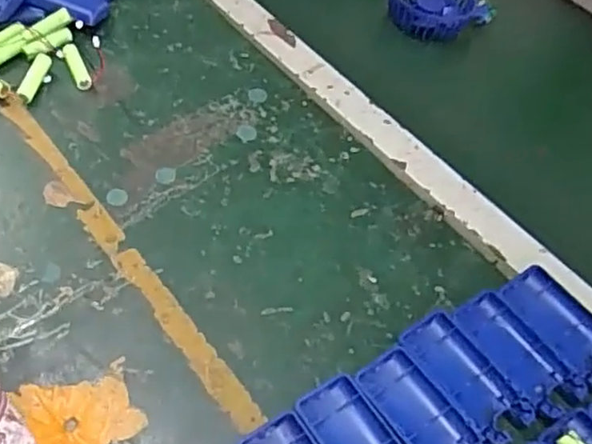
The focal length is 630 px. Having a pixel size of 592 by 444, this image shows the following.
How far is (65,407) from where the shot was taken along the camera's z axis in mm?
402

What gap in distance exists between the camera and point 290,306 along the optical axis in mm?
475

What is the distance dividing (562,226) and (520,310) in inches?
14.97

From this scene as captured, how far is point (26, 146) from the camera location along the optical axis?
0.523m

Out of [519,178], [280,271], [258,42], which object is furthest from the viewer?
[519,178]

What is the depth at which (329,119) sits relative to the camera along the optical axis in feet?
1.941

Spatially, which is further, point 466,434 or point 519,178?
point 519,178

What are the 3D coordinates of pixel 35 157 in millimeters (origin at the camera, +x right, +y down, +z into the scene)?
(-223, -55, 519)

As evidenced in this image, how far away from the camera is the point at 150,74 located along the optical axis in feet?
1.938

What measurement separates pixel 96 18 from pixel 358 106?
27.2cm

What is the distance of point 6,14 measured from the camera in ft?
1.922

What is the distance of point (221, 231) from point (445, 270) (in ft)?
0.586

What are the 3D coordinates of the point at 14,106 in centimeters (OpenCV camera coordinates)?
(-25.2, -10.3, 54.0)

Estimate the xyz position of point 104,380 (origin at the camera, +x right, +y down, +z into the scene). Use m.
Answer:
(-0.131, 0.107, 0.419)

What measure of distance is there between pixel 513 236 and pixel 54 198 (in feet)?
1.226

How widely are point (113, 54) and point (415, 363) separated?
39.6 centimetres

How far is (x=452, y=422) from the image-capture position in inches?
17.11

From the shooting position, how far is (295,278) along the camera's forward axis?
48.8 centimetres

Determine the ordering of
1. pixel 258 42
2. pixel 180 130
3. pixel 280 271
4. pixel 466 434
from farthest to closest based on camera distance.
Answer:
1. pixel 258 42
2. pixel 180 130
3. pixel 280 271
4. pixel 466 434

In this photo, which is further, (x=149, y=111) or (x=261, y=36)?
(x=261, y=36)

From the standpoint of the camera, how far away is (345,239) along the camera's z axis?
1.703 ft

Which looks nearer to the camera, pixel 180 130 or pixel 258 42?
pixel 180 130

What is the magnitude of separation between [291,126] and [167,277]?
0.194 metres
